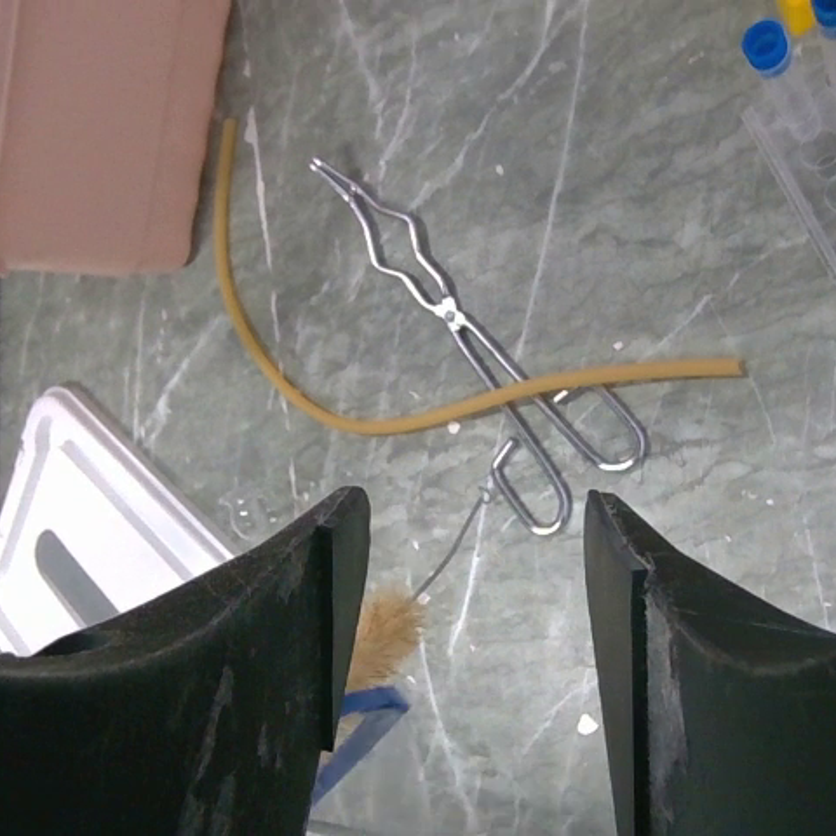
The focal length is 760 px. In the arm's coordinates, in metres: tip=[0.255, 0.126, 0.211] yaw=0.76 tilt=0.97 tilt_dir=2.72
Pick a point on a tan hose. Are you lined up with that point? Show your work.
Tan hose: at (723, 366)
Going straight down, the gripper lands at: (723, 454)
Offset right in the picture ≈ 0.002 m
Offset up in the picture ≈ 0.037 m
Picture right, in the arm's axes = (cos(yaw), sin(yaw)) = (cos(0.76), sin(0.76)) = (0.725, 0.689)
Picture up, in the arm's axes = (-sin(yaw), cos(yaw)) = (-0.689, 0.725)
Move = offset right · picture right + offset up · picture up = 0.002 · (0.725, 0.689) + 0.037 · (-0.689, 0.725) = (-0.024, 0.028) m
Goal = tip + move = (0.255, 0.126) + (-0.024, 0.028) = (0.231, 0.154) m
Length of the move = √((-0.024)² + 0.028²) = 0.037 m
Lined up (within 0.02 m)? 0.037 ≥ 0.02, so no
